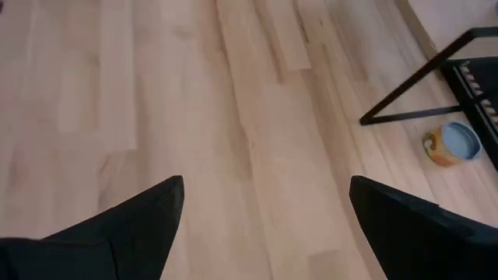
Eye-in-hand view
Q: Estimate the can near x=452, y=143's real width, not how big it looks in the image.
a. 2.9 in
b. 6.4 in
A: a.
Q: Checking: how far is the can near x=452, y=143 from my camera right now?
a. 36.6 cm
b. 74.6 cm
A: a.
